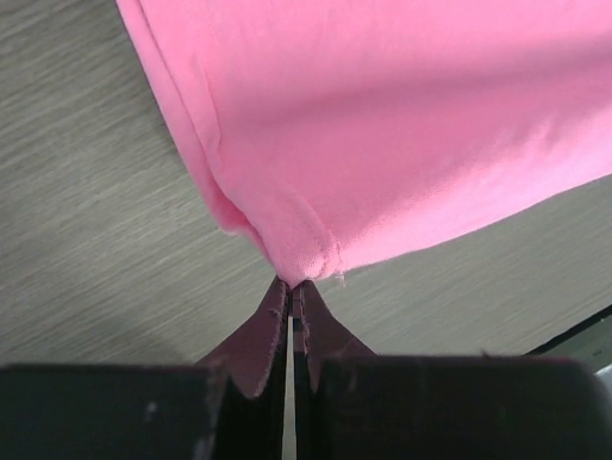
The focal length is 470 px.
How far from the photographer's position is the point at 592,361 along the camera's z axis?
0.521m

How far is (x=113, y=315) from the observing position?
250 mm

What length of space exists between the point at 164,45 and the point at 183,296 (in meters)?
0.135

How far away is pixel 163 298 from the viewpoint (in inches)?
10.05

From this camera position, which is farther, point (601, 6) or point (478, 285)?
point (478, 285)

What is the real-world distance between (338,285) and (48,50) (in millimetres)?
203

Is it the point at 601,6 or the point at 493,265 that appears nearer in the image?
the point at 601,6

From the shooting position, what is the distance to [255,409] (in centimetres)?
4.8

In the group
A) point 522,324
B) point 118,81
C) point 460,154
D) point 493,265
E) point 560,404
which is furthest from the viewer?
point 522,324

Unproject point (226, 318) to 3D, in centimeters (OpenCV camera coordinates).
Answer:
(-4.8, 5.3, 28.2)

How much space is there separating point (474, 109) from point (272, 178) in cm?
11.3

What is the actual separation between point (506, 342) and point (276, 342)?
39.9cm

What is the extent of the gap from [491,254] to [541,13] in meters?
0.167

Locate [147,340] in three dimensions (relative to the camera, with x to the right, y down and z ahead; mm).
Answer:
(-92, 63, 269)

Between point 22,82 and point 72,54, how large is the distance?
0.070ft

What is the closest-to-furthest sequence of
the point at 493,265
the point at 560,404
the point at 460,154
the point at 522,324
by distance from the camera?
the point at 560,404 < the point at 460,154 < the point at 493,265 < the point at 522,324

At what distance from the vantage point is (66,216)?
0.208 metres

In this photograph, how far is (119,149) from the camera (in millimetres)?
199

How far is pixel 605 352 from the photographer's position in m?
0.520

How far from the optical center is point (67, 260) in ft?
0.725

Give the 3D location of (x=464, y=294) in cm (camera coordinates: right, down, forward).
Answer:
(12.2, 5.0, 36.0)

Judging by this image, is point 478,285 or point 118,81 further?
point 478,285

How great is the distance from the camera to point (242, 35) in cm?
19.0
